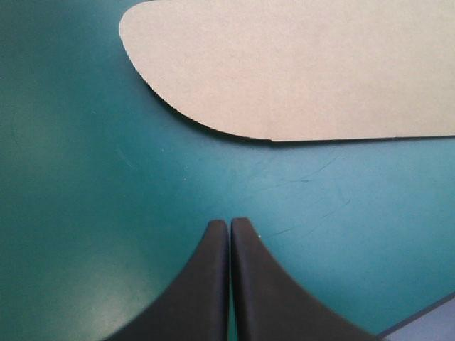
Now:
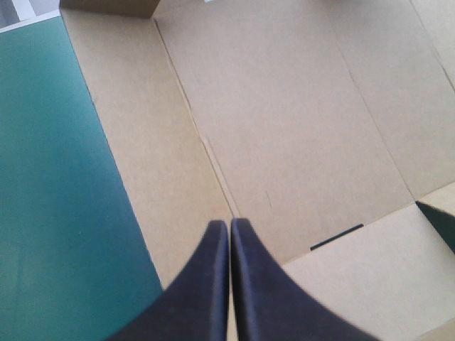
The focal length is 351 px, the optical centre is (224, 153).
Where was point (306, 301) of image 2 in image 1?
on the gripper
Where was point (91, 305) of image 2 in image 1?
[21, 133]
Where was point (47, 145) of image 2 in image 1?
out of view
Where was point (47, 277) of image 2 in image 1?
out of view
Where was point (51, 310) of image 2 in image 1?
out of view
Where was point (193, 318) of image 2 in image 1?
on the gripper
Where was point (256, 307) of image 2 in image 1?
on the gripper
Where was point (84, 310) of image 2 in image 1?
[11, 140]
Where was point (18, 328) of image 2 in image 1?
out of view
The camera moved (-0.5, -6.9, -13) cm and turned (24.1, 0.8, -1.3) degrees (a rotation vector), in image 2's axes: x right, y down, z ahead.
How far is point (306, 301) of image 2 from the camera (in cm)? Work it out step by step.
Same point in image 1: it moves with the camera, so can't triangulate
Estimated depth ≈ 7.1 cm
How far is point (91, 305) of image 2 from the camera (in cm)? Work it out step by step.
Same point in image 1: (21, 133)
Lens distortion: small
Corrected for the turn = (21, 133) rotated by (-24.1, -0.8, 1.3) degrees = (0, 282)
Shift in x = 0 − 91 = -91 px
Pixels from centre = 0 − 224 = -224 px
Depth = (focal length × move right − pixels from centre × move ahead) ÷ shift = (351 × (-0.5) − (-224) × (-13)) ÷ (-91) = (-175.5 − 2912) ÷ (-91) = -3087.5 ÷ (-91) = 33.9 cm
